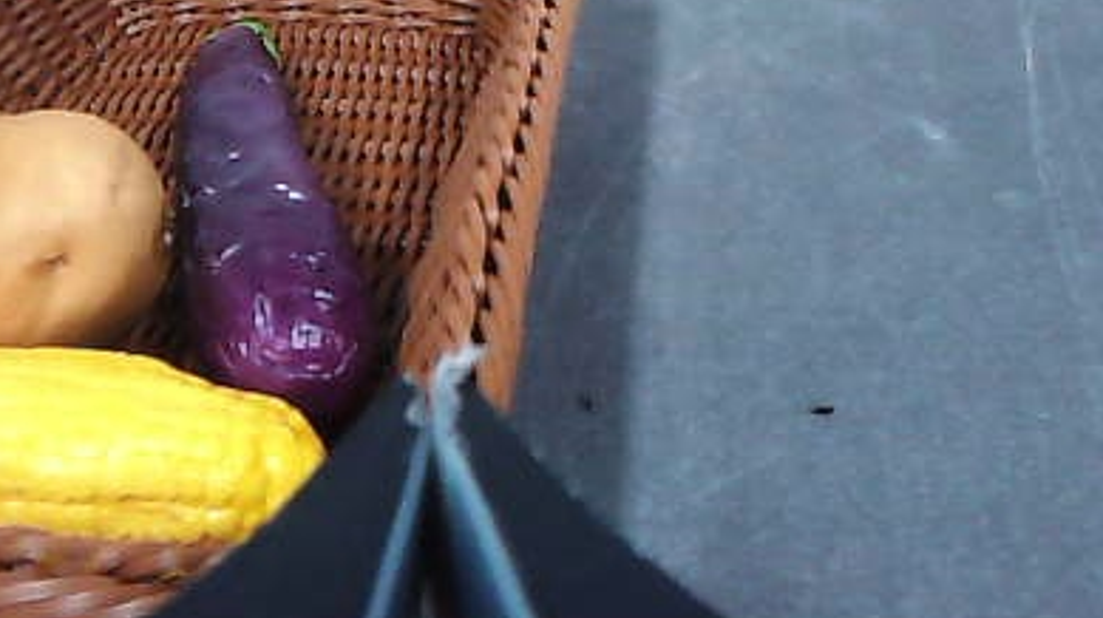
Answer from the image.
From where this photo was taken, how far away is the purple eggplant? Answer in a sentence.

The distance from the camera to the purple eggplant is 25.1 centimeters.

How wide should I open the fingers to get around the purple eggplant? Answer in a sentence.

Width-wise, the purple eggplant comes in at 3.3 centimeters.

